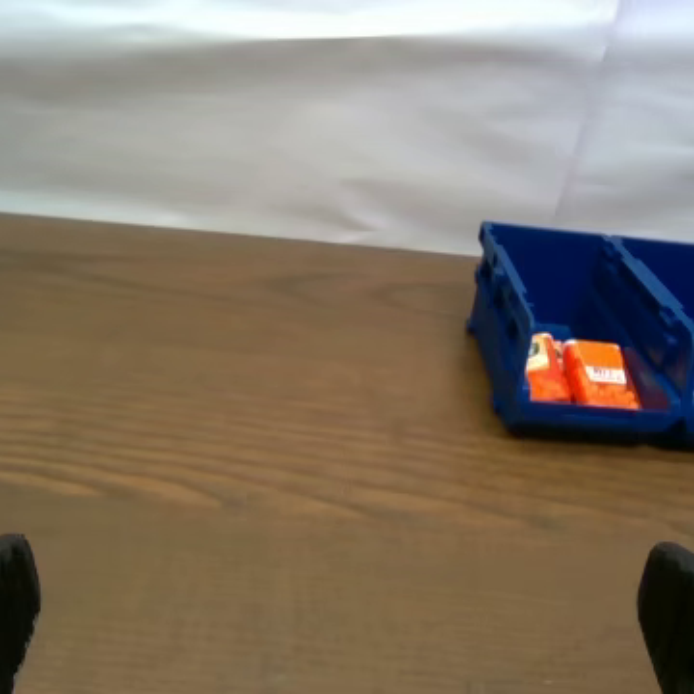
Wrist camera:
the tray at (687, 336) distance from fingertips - 0.332 m
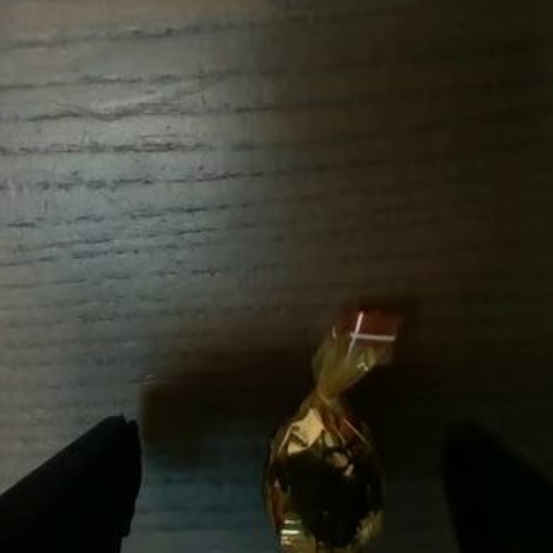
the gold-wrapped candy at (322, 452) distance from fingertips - 0.010 m
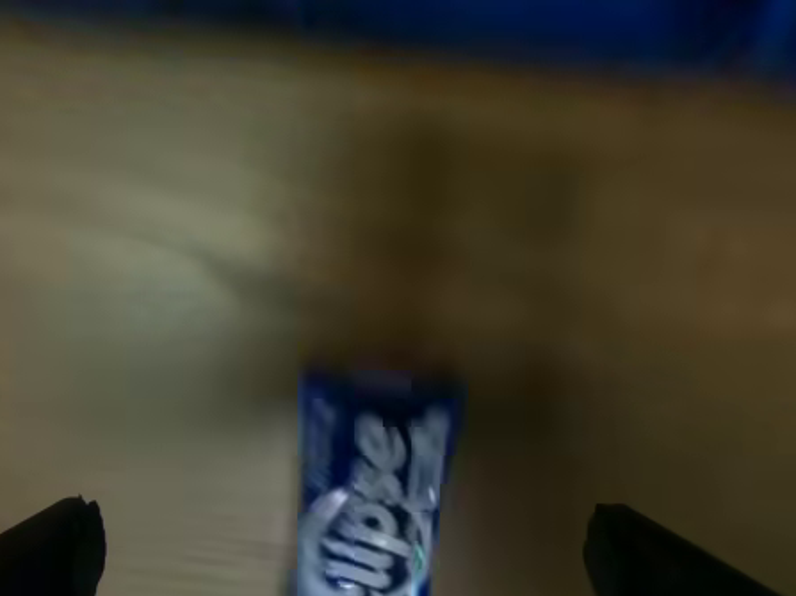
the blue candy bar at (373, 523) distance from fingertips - 0.062 m
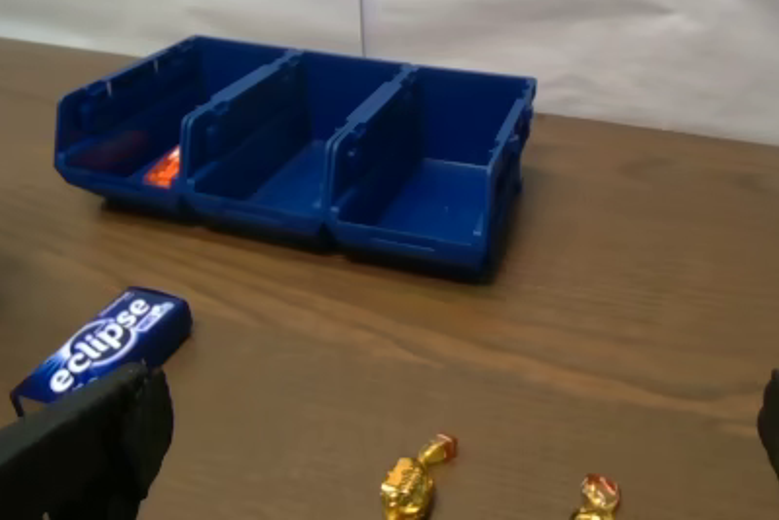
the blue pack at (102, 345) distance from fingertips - 0.270 m
